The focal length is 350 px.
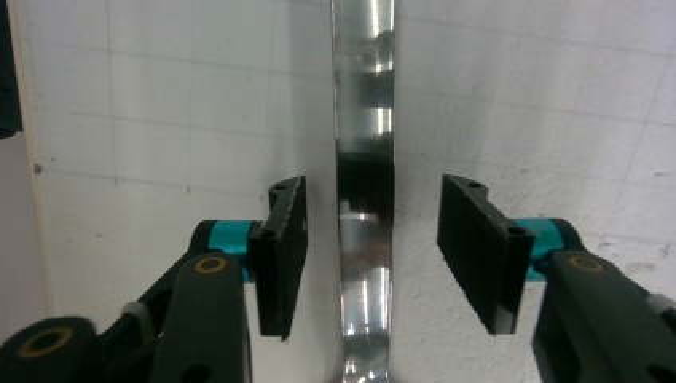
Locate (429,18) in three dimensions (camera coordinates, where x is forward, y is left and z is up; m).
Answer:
(0.102, -0.027, 0.051)

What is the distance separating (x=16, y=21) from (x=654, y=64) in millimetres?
193

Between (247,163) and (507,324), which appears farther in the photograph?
(247,163)

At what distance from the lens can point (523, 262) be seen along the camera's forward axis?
0.065 m

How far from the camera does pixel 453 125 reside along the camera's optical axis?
11.2 centimetres

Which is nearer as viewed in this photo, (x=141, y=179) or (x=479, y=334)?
(x=141, y=179)

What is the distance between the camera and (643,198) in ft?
0.391

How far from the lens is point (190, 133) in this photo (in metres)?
0.112

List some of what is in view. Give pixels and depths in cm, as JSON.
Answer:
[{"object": "handle", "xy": [364, 160], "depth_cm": 9.9}]

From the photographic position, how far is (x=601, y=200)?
119 mm

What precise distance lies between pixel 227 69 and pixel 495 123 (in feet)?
0.284

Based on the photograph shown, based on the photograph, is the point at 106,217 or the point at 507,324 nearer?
the point at 507,324

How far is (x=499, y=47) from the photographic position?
4.11 inches

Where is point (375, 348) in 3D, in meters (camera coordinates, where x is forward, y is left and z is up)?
(0.134, -0.015, -0.061)

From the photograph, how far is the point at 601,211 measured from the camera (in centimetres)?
12.1

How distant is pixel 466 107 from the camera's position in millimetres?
110

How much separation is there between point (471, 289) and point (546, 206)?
6.1 centimetres

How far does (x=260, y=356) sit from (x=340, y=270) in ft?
0.197
